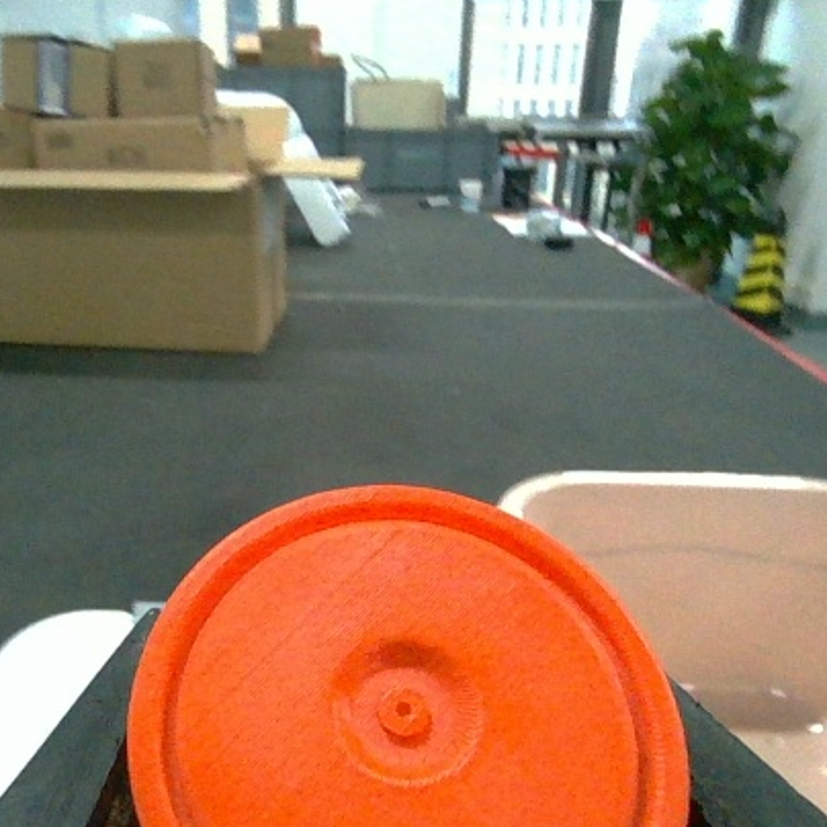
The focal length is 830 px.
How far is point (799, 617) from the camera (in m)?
0.463
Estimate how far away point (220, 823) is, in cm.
6.3
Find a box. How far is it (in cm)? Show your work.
Position in the image: (164, 74)
Edge pixels: (115, 77), (215, 77)
Size in the image = 215 - 115 = 100 px
Real size: about 13.3 cm
Distance = focal length * real size / size in the image = 830 * 13.3 / 100 = 110.4 cm
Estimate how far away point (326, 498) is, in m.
0.075
